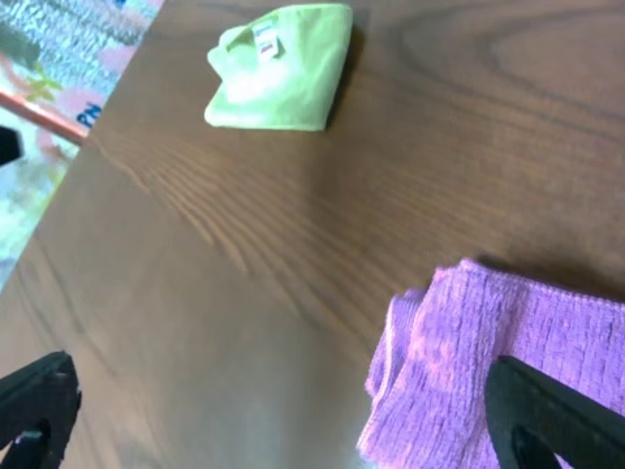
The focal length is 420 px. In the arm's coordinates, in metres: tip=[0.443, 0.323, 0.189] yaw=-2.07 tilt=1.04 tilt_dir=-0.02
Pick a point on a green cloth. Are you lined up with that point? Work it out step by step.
Green cloth: at (275, 95)
Where the gripper would land, going straight down: (468, 410)
Gap right in the image ≈ -0.138 m
Gap up in the image ≈ 0.290 m
Image right, in the arm's axes = (cos(yaw), sin(yaw)) = (cos(-2.07), sin(-2.07)) = (-0.479, -0.878)
Image up, in the arm's axes = (-sin(yaw), cos(yaw)) = (0.878, -0.479)
Move = gap right · image right + gap up · image up = -0.138 · (-0.479, -0.878) + 0.290 · (0.878, -0.479) = (0.321, -0.018) m
Target = tip + move = (0.443, 0.323) + (0.321, -0.018) = (0.764, 0.305) m
Length of the move = √(0.321² + (-0.018)²) = 0.322 m
Lined up (within 0.02 m)? 0.322 ≥ 0.02, so no
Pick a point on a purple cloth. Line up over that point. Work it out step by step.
Purple cloth: at (611, 347)
Where the gripper would land, going straight down: (468, 410)
Gap right in the image ≈ 0.061 m
Gap up in the image ≈ 0.024 m
Image right, in the arm's axes = (cos(yaw), sin(yaw)) = (cos(-2.07), sin(-2.07)) = (-0.479, -0.878)
Image up, in the arm's axes = (-sin(yaw), cos(yaw)) = (0.878, -0.479)
Move = gap right · image right + gap up · image up = 0.061 · (-0.479, -0.878) + 0.024 · (0.878, -0.479) = (-0.008, -0.065) m
Target = tip + move = (0.443, 0.323) + (-0.008, -0.065) = (0.435, 0.258) m
Length of the move = √((-0.008)² + (-0.065)²) = 0.065 m
Lined up to begin with (within 0.02 m)? 0.065 ≥ 0.02, so no
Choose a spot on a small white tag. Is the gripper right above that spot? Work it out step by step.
Small white tag: at (263, 30)
Where the gripper would land, going straight down: (468, 410)
Gap right in the image ≈ -0.131 m
Gap up in the image ≈ 0.349 m
Image right, in the arm's axes = (cos(yaw), sin(yaw)) = (cos(-2.07), sin(-2.07)) = (-0.479, -0.878)
Image up, in the arm's axes = (-sin(yaw), cos(yaw)) = (0.878, -0.479)
Move = gap right · image right + gap up · image up = -0.131 · (-0.479, -0.878) + 0.349 · (0.878, -0.479) = (0.369, -0.052) m
Target = tip + move = (0.443, 0.323) + (0.369, -0.052) = (0.812, 0.271) m
Length of the move = √(0.369² + (-0.052)²) = 0.373 m
Lined up (within 0.02 m)? 0.373 ≥ 0.02, so no
